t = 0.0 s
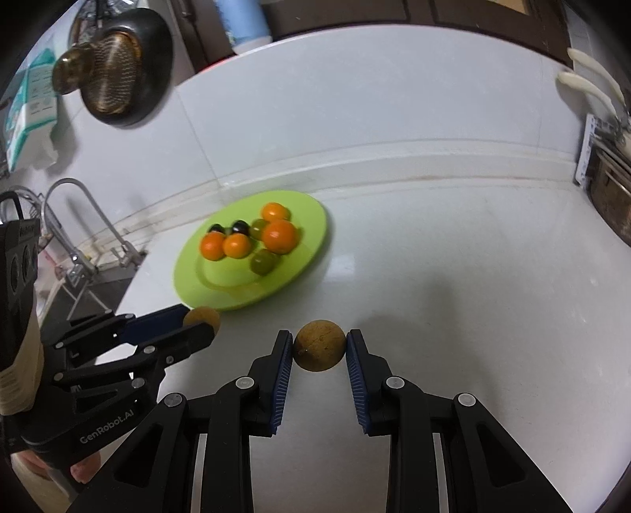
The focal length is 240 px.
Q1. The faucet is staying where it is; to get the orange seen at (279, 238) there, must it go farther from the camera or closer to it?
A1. farther

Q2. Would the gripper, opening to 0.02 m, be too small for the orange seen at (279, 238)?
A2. yep

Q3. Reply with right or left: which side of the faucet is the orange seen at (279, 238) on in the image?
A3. right

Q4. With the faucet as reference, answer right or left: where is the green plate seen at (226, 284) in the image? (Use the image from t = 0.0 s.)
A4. right

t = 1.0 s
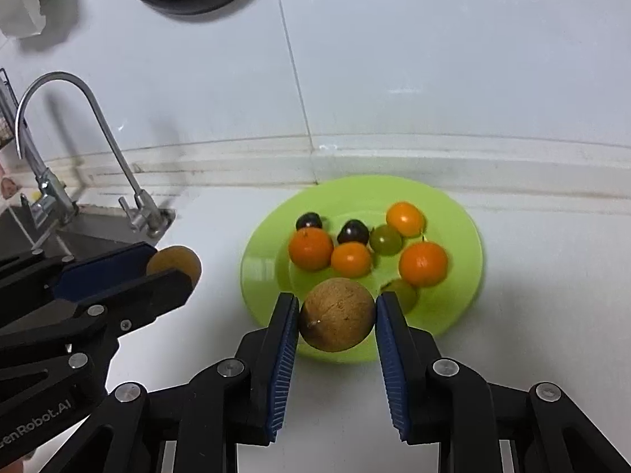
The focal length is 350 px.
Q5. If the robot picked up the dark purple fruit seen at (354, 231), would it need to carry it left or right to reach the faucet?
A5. left

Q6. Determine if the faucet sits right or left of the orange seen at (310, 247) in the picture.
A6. left

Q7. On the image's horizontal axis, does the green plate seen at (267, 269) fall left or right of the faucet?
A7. right

